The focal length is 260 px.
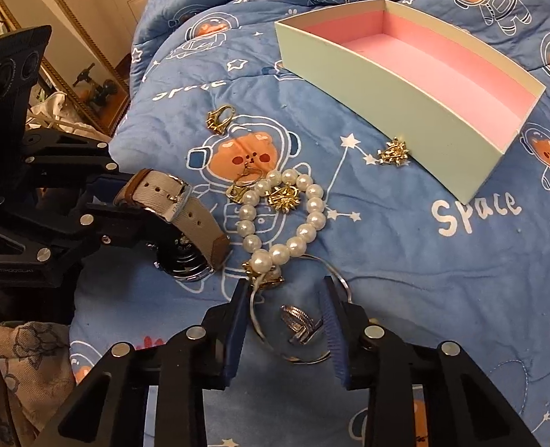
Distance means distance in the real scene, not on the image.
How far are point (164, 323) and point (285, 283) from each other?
0.222 feet

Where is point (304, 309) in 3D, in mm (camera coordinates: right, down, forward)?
(14, 41, 119)

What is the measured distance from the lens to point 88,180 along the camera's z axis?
11.7 cm

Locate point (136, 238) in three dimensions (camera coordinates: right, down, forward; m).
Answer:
(-0.066, 0.007, 0.111)

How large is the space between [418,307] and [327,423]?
2.83 inches

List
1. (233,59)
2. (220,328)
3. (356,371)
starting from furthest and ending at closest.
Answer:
(233,59), (220,328), (356,371)

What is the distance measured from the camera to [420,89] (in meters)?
0.106

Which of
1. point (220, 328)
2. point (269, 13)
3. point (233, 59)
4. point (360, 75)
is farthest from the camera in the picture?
point (269, 13)

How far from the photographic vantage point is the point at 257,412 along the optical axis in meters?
0.098

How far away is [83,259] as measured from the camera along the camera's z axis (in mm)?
151

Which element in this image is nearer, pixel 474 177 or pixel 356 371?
pixel 356 371

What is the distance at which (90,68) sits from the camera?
4.565 feet

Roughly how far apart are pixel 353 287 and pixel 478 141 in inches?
3.78

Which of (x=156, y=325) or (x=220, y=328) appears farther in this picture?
(x=156, y=325)

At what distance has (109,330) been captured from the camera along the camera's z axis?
0.122 meters

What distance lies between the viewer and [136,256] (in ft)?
0.464

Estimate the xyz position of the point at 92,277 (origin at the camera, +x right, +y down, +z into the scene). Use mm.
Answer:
(-126, 37, 143)

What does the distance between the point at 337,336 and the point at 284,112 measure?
0.514 feet

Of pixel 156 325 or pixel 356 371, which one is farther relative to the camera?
pixel 156 325

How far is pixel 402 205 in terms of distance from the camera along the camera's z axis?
13.3 cm

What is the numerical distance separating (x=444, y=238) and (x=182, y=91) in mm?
244

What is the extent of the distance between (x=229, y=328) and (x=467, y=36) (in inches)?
11.46

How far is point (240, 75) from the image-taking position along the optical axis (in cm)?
21.3
